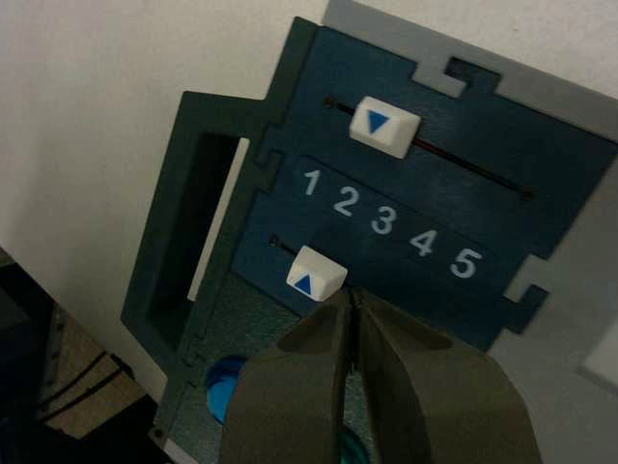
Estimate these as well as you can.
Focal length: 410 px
Looking at this photo, what's the depth of pixel (89, 200) in centimetres? Use a full sentence. From the lens, pixel (89, 200) is about 33.2cm away.
Judging from the image, how far is pixel (536, 242) from pixel (418, 209) in centimetres? Use a full sentence. The estimated distance from pixel (418, 209) to pixel (536, 242) is 3.7cm.
At which pixel can you see the bottom slider, and how far away, in centimetres? (316, 275), 14.0cm
What's the as-the-crow-flies distance from the twin white slider at pixel (384, 127) to pixel (388, 32) in centimetres? Use a full sentence. The distance from the twin white slider at pixel (384, 127) to pixel (388, 32) is 3.5cm.
